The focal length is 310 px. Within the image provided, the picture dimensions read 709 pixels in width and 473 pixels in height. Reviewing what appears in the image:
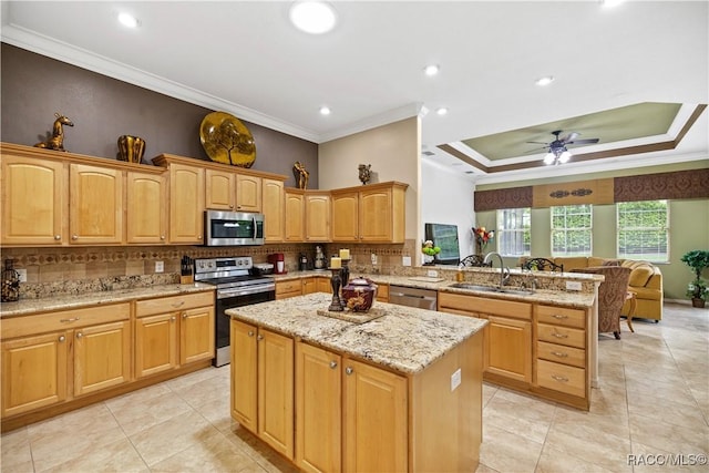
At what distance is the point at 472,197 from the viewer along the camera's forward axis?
8.72m

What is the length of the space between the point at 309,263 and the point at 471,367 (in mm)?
3567

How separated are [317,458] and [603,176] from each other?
8298 mm

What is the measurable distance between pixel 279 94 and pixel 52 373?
11.2 ft

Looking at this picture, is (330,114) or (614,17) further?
(330,114)

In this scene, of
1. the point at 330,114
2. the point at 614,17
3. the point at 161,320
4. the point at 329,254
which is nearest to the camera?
the point at 614,17

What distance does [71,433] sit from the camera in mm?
2266

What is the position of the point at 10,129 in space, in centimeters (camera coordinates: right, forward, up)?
(-289, 258, 90)

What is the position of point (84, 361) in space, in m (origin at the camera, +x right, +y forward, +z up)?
(-2.22, 2.53, -1.03)

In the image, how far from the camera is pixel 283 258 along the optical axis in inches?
176

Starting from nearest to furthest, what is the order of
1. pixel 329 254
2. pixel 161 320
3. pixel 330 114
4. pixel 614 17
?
1. pixel 614 17
2. pixel 161 320
3. pixel 330 114
4. pixel 329 254

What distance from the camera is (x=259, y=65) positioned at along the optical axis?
3109mm

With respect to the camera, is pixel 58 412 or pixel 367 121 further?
pixel 367 121

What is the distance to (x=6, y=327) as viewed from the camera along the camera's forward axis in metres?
2.20

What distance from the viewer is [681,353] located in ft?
12.3

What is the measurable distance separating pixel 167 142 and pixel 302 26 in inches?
82.1

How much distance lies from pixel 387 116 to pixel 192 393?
398 cm

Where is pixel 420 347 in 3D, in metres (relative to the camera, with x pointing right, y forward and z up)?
(0.32, 1.48, -0.53)

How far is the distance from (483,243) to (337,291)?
7321mm

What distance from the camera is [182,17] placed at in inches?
95.4

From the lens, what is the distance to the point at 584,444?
2.14 m

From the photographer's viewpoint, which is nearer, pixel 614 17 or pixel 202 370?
pixel 614 17

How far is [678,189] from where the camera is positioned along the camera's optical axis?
614 centimetres
